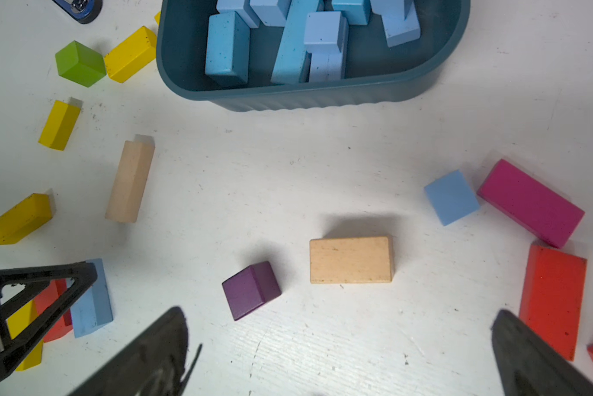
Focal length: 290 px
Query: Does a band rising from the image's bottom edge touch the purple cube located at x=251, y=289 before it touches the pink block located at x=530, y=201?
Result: yes
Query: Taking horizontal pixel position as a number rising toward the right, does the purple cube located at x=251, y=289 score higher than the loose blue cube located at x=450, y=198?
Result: no
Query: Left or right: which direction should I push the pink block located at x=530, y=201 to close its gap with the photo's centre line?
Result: left
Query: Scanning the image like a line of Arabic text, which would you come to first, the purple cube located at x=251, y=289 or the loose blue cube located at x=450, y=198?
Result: the loose blue cube
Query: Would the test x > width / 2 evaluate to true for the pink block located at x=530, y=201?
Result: yes
